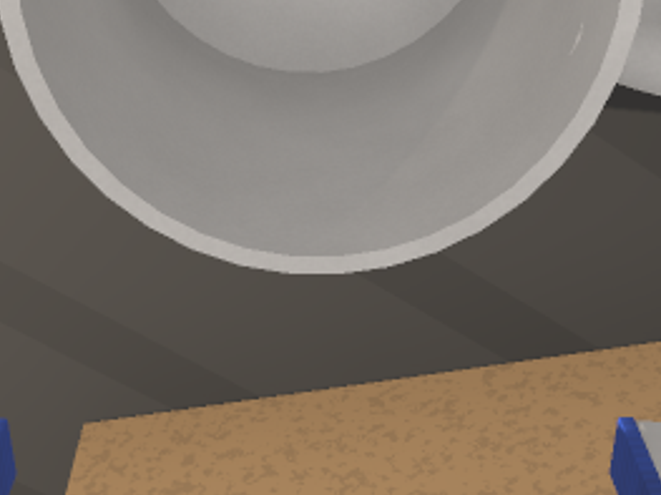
Prompt: the depth at the mug at (340, 28) in m? Format: JSON
Response: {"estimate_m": 0.239}

Prompt: Where along the depth axis is the spot at (162, 486), counting from the camera in m? Format: JSON
Response: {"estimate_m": 0.260}

Prompt: What is the depth value of the spot at (561, 13) in m? Format: JSON
Response: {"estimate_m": 0.179}

Prompt: Seen from the camera, which is farther off, the spot at (282, 242) or the spot at (415, 375)? Format: JSON
Response: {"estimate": "spot at (415, 375)"}

